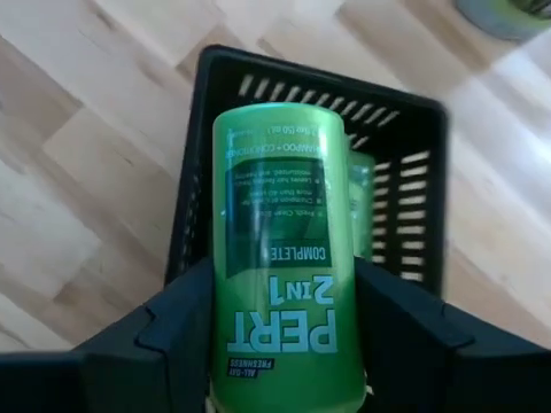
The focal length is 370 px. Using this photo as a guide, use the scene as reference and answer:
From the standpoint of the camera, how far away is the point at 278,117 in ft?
0.32

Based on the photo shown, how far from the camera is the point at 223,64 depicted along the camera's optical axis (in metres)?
0.14

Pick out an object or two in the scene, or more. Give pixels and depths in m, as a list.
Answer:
- bright green bottle (277,218): 0.091 m

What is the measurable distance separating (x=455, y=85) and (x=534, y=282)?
5.34 inches

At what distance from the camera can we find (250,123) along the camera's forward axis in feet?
0.32

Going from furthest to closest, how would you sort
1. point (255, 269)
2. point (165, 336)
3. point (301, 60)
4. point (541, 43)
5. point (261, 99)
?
point (541, 43) → point (301, 60) → point (261, 99) → point (255, 269) → point (165, 336)

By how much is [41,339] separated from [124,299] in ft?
0.12

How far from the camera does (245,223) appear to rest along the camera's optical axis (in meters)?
0.09

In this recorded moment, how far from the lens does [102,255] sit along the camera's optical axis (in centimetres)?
16.8

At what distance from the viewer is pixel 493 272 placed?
9.33 inches

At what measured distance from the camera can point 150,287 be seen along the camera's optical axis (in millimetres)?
173

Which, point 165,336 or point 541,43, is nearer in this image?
point 165,336

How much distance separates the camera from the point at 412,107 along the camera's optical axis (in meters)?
0.17

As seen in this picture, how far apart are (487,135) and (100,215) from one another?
237mm

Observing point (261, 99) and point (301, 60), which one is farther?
point (301, 60)

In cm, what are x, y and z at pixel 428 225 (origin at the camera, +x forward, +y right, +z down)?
(16.6, 6.6, 0.8)

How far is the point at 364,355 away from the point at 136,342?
5.6cm

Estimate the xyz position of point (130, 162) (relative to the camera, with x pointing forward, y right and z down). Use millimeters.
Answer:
(176, -71, -21)
